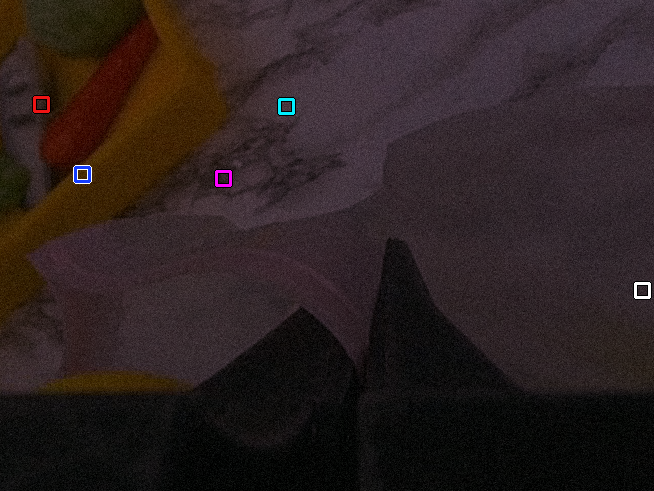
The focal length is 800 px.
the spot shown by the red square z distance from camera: 662 millimetres.
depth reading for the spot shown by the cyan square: 553 millimetres.
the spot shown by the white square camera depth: 336 millimetres.
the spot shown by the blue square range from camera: 552 millimetres.
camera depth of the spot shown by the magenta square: 565 millimetres.
